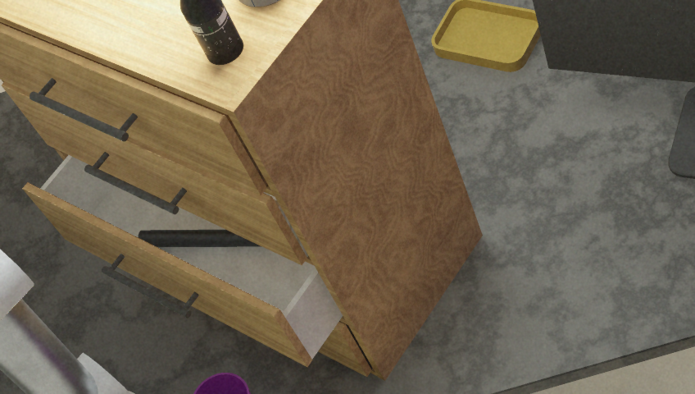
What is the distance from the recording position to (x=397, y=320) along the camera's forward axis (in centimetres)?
176.6

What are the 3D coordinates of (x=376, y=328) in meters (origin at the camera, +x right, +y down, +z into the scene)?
(0.040, 0.180, 1.725)

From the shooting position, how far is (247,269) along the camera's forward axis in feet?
5.797

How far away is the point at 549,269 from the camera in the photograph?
5.996ft

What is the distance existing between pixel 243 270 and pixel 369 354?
21.1cm

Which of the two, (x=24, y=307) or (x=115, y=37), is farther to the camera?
(x=24, y=307)

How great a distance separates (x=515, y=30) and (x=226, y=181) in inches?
31.18

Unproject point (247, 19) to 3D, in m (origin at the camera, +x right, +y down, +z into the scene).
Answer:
(-0.110, -0.195, 1.386)

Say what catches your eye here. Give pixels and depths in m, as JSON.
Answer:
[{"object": "tray", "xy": [487, 34], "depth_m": 2.115}]

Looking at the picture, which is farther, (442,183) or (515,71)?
(515,71)

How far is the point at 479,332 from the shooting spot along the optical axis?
180.1cm

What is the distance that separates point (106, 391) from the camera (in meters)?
1.744

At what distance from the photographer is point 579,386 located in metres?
2.574

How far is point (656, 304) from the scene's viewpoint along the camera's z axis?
1749mm

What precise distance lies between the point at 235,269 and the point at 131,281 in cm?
14.8

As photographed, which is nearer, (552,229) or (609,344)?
(609,344)

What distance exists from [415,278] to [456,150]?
1.013ft

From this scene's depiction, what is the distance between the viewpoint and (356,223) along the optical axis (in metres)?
1.587
